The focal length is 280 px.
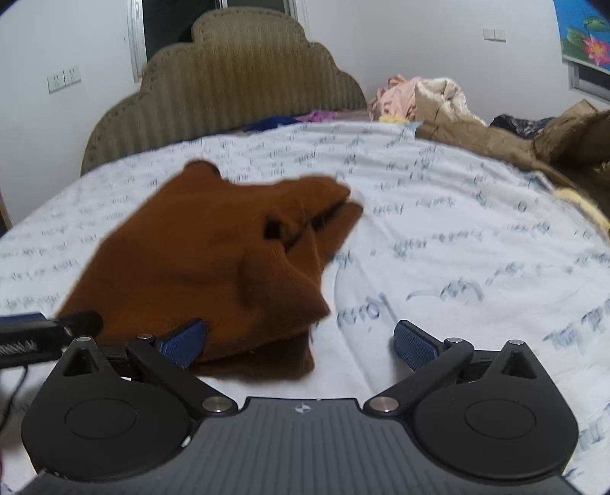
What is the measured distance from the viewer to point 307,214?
0.184m

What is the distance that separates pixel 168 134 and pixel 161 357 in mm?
1438

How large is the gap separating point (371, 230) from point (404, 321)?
0.132m

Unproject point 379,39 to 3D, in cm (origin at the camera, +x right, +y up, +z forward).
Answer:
(63.5, 177.9, 176.7)

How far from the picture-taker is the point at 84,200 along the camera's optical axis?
454 millimetres

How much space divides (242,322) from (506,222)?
0.263m

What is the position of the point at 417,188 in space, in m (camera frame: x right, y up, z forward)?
(0.134, 0.078, 0.306)

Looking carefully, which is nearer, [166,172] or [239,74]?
[166,172]

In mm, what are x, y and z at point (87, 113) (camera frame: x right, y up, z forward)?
(-998, 658, 907)

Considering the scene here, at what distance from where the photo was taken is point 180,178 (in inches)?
11.78

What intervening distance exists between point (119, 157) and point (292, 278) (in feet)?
4.454

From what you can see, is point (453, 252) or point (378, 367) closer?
point (378, 367)

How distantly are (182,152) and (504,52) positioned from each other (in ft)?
6.820

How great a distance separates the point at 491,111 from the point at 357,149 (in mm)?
1793

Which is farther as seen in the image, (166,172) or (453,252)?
(166,172)

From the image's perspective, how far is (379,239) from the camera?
0.235 metres

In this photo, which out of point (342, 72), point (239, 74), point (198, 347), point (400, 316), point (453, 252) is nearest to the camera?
point (198, 347)

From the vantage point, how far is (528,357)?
6.3 cm

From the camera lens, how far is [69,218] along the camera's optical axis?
0.385 meters

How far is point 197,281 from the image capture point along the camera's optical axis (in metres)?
0.169

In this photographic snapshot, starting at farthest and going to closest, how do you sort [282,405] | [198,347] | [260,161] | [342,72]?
1. [342,72]
2. [260,161]
3. [198,347]
4. [282,405]

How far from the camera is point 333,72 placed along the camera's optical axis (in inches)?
70.71

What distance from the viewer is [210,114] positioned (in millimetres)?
1319
